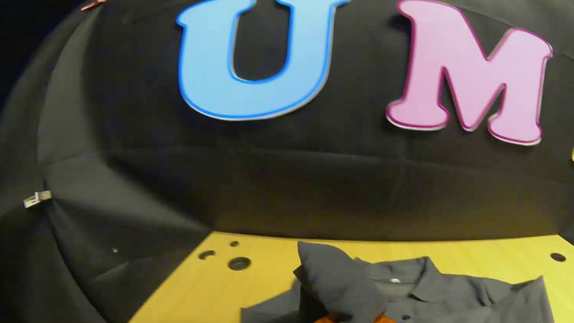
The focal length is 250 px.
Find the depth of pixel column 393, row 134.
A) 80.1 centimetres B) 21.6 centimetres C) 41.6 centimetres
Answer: C
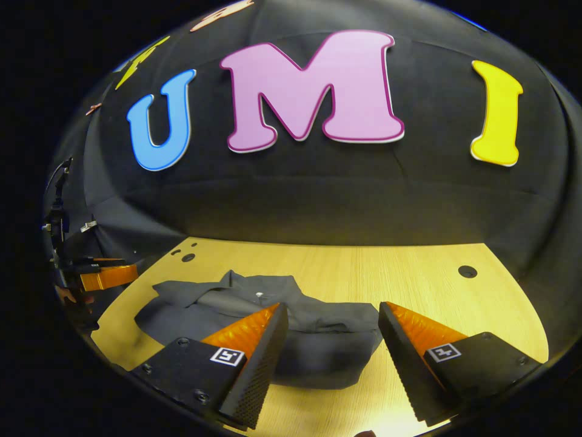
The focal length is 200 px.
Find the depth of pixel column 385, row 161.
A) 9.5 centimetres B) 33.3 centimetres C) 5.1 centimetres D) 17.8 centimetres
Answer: B
